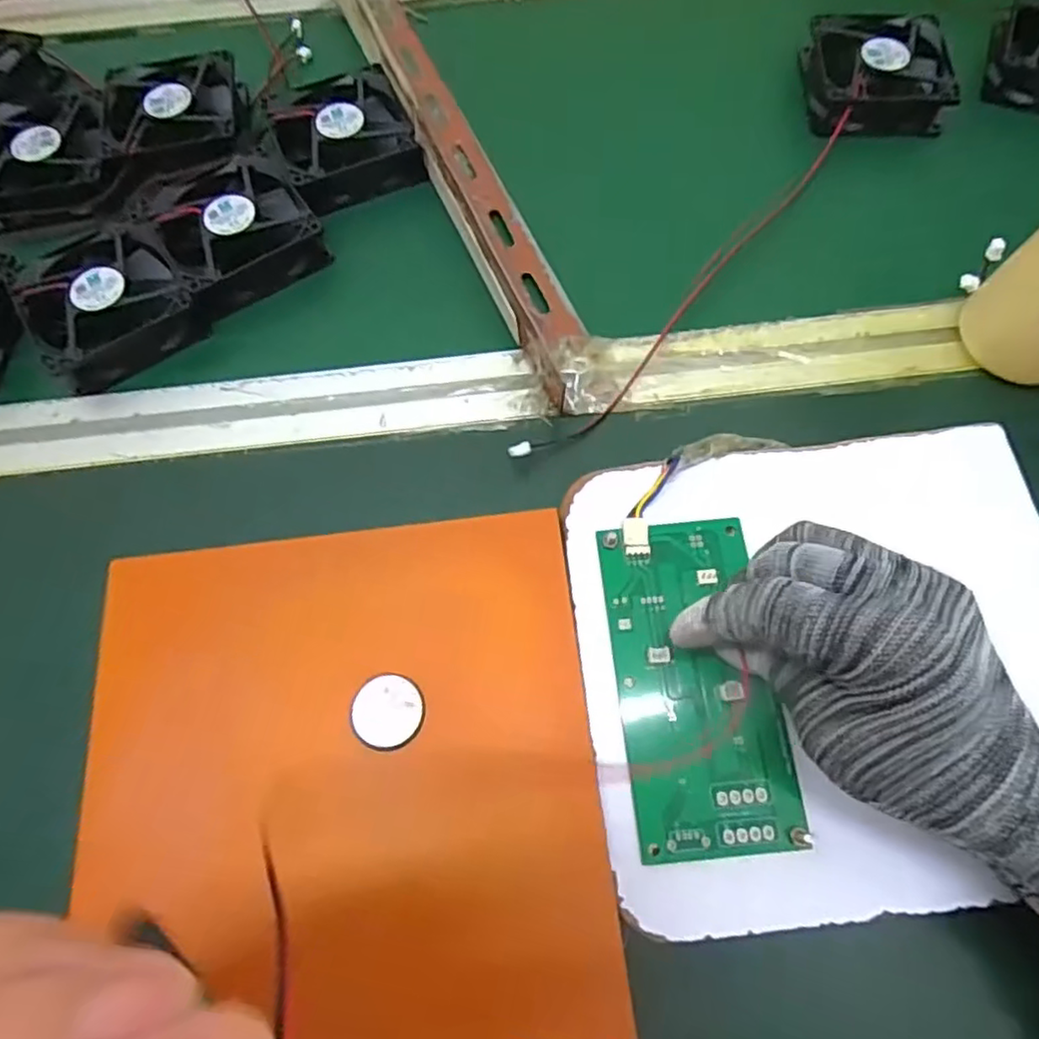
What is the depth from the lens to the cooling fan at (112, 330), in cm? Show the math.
Edges: (41, 359), (193, 282)
True size parallel to the image plane ~ 9.3 cm
Size in pixels = sqrt((193 - 41)**2 + (359 - 282)**2) = 170 px
Focal length ~ 650 px
Depth = focal length * true size / size in pixels = 650 * 9.3 / 170 = 35.6 cm
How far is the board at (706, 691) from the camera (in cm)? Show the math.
Edges: (680, 521), (728, 857)
True size parallel to the image plane ~ 14.1 cm
Size in pixels = sqrt((728 - 680)**2 + (857 - 521)**2) = 339 px
Depth = focal length * true size / size in pixels = 650 * 14.1 / 339 = 27.0 cm
